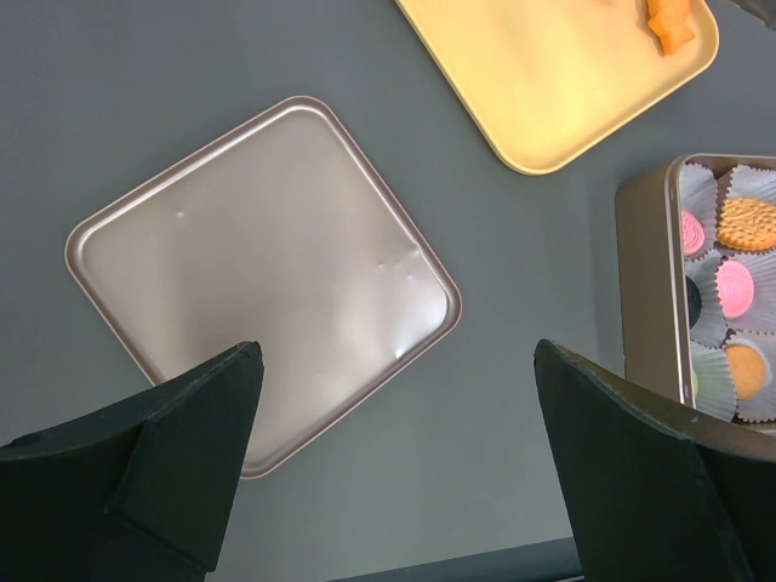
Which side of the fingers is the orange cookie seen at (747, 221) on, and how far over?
Laterally, the orange cookie seen at (747, 221) lies away from the gripper tips by 26.0 centimeters to the right.
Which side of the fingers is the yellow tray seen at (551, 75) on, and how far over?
Laterally, the yellow tray seen at (551, 75) lies away from the gripper tips by 11.4 centimeters to the right.
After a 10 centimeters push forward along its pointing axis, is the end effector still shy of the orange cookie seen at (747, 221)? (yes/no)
Yes.
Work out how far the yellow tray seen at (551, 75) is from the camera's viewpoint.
Seen from the camera, the yellow tray seen at (551, 75) lies at a depth of 35.2 centimeters.
